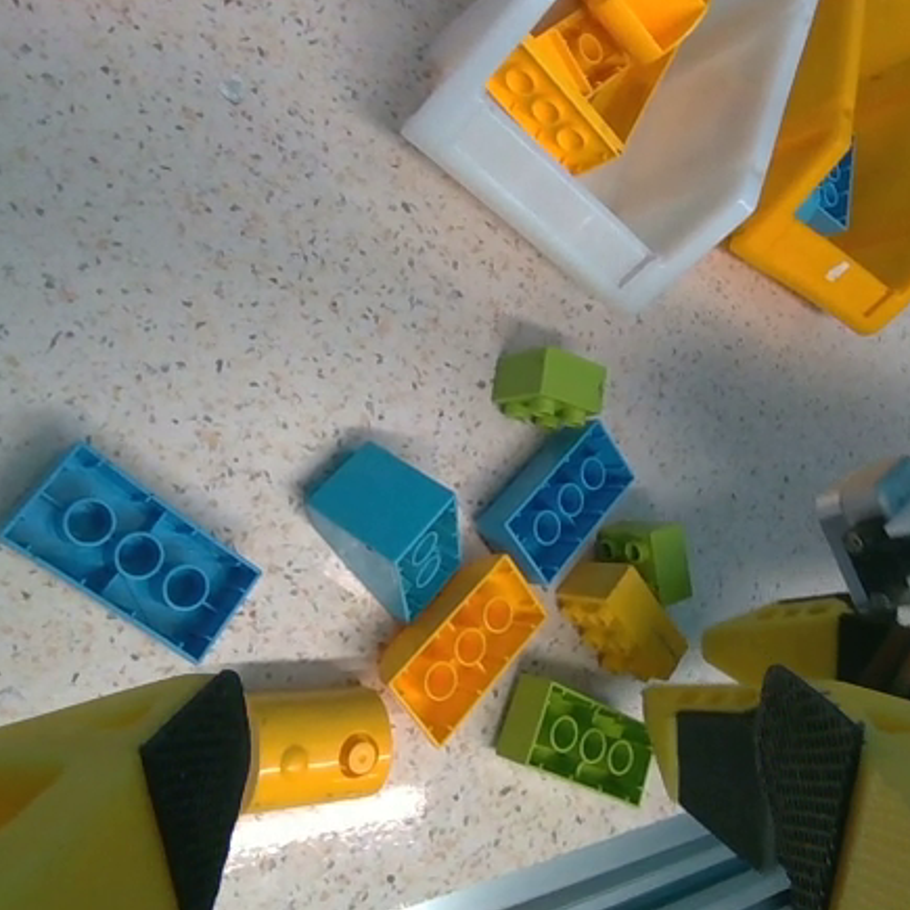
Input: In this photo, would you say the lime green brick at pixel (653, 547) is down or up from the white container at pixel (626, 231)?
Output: Down.
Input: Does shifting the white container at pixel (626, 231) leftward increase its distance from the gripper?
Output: No.
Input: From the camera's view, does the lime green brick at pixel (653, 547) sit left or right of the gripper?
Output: Right.
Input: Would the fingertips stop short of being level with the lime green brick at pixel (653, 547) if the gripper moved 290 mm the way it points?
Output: No.
